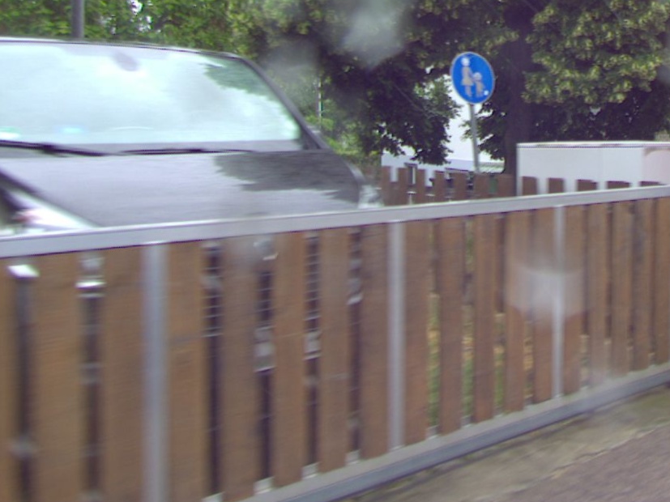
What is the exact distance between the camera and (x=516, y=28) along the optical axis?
41.5ft

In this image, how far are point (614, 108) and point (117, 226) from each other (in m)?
12.0

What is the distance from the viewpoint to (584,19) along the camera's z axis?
9506mm

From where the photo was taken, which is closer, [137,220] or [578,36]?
[137,220]

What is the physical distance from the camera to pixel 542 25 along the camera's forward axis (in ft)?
33.3

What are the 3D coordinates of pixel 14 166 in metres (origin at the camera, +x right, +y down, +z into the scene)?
(-1.11, -0.29, 3.00)

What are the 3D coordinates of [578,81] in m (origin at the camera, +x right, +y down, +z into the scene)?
(3.07, -2.04, 9.67)

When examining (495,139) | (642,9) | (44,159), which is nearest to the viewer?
(44,159)

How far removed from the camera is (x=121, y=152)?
2.69 meters

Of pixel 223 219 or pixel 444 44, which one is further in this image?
pixel 444 44

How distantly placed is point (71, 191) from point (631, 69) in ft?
27.7

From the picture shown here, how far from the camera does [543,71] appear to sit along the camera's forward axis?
10221mm

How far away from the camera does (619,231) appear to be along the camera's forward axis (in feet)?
12.3

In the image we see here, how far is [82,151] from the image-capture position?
9.08 feet

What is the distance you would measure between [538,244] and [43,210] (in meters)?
3.16

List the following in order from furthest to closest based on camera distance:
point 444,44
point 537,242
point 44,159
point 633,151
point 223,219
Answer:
point 444,44 → point 537,242 → point 633,151 → point 44,159 → point 223,219

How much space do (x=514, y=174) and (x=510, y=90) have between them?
8148 mm

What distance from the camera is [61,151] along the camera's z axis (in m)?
2.87

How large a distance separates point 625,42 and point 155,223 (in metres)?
8.70

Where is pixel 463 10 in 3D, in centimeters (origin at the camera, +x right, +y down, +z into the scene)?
(184, -329, 1109)

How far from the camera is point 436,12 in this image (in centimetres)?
1110

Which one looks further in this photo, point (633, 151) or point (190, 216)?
point (633, 151)

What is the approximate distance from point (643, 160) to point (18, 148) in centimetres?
332
